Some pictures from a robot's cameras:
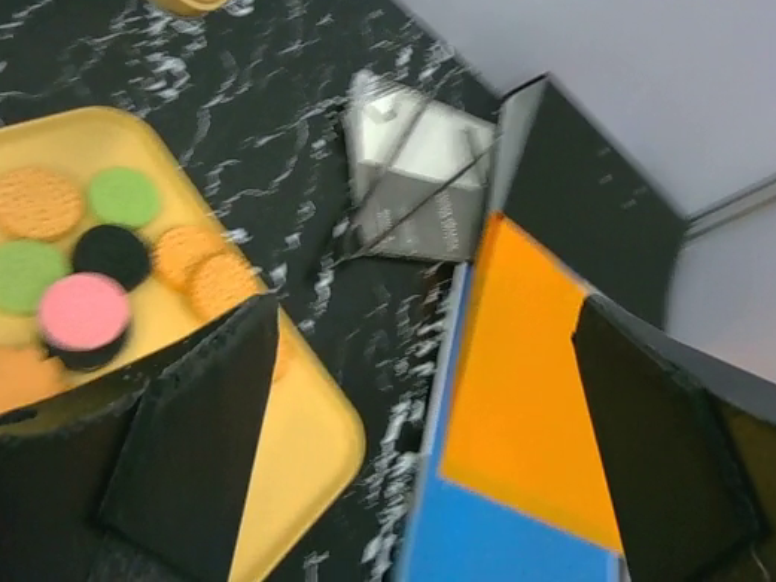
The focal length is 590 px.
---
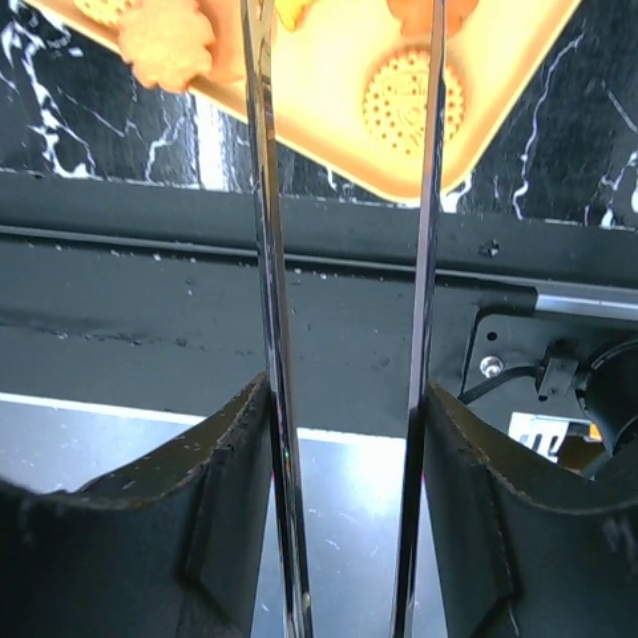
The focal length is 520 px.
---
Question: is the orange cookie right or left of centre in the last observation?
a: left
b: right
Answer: a: left

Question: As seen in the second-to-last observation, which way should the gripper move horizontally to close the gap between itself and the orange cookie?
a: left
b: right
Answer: a: left

